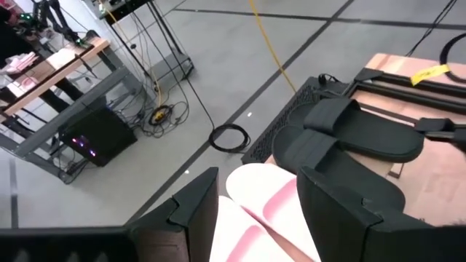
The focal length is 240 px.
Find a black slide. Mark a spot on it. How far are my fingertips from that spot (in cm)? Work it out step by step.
Where the fingertips would meet: at (256, 174), depth ≈ 11.0 cm
Black slide: at (371, 135), depth ≈ 41.4 cm
Ahead = object depth − fingertip depth = 41.4 − 11.0 = 30.4 cm
Right of the fingertips ≈ 23.2 cm
Down from the fingertips ≈ -1.5 cm
Distance = √(ahead² + right² + down²) = √(30.4² + 23.2² + (-1.5)²) = 38.3 cm
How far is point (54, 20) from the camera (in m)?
2.189
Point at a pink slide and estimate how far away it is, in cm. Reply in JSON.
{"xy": [261, 184], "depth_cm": 40.1}
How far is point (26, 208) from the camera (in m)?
2.338
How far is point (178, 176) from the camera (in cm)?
191.6
